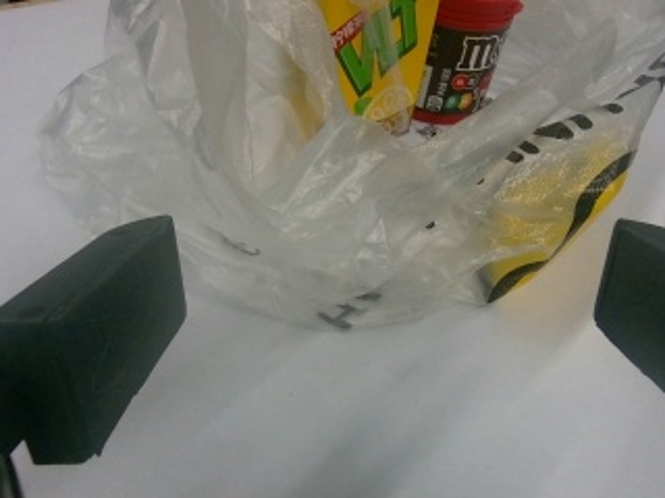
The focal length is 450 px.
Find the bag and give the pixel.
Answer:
[356,196]

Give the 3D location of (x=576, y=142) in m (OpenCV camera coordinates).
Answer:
(0.099, -0.043, 0.176)

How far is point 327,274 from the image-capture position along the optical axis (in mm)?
157

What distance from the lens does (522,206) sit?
16.5 centimetres

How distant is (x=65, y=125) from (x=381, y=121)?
0.495ft

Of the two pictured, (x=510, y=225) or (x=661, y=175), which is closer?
(x=510, y=225)

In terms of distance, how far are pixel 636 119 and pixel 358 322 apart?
5.79 inches

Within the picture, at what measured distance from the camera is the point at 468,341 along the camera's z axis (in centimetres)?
17.6

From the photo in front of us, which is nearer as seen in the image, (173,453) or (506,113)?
(173,453)

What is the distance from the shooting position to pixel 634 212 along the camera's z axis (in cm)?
23.5

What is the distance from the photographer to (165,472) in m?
0.139

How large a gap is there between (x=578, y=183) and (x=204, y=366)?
155 millimetres

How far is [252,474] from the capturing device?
0.139 metres

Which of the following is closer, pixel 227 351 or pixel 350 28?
pixel 227 351

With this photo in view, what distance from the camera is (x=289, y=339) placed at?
0.566 ft

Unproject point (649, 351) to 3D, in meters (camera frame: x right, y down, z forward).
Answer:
(0.054, 0.018, 0.073)

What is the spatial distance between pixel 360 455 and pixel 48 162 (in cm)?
18.9

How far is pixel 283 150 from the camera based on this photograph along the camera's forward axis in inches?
6.75
